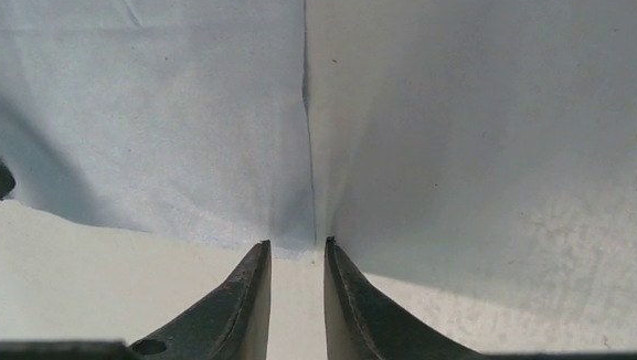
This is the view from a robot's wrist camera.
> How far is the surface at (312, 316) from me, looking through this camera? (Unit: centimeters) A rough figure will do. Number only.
17
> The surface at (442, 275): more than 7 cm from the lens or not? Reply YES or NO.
YES.
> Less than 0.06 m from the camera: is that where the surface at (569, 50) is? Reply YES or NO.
NO.
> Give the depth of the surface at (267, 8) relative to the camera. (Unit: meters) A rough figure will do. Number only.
0.13
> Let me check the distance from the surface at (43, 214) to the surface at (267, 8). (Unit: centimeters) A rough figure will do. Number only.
14
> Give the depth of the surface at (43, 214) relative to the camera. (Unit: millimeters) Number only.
201
